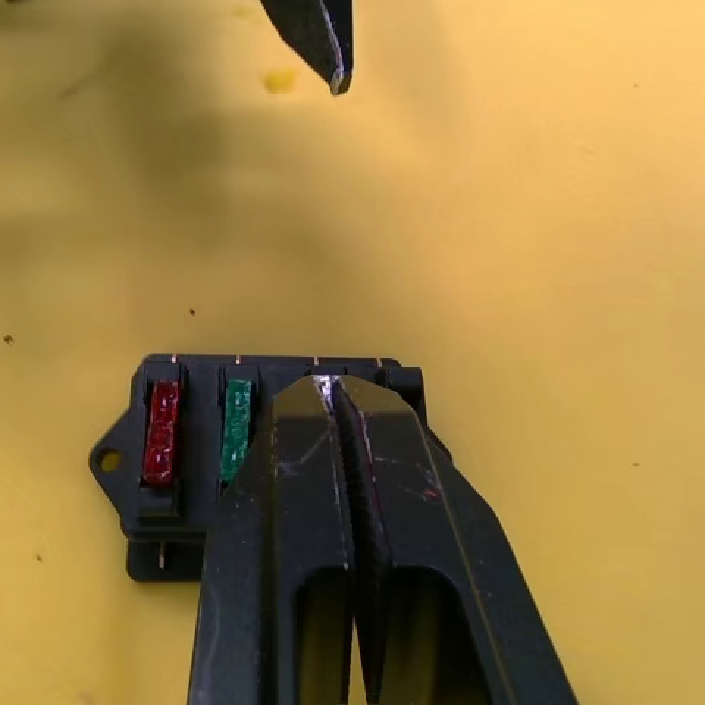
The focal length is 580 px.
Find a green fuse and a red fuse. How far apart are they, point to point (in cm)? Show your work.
Green fuse: pixel (237, 389), depth ≈ 13.6 cm
Red fuse: pixel (165, 400), depth ≈ 13.4 cm
Gap in the image plane ≈ 1.7 cm
Depth gap = 13.6 - 13.4 = 0.2 cm
Straight-line distance = √(gap in the image plane² + depth gap²) = √(1.7² + 0.2²) = 1.7 cm
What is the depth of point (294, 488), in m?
0.064
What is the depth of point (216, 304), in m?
0.166
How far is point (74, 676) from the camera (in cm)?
12.5
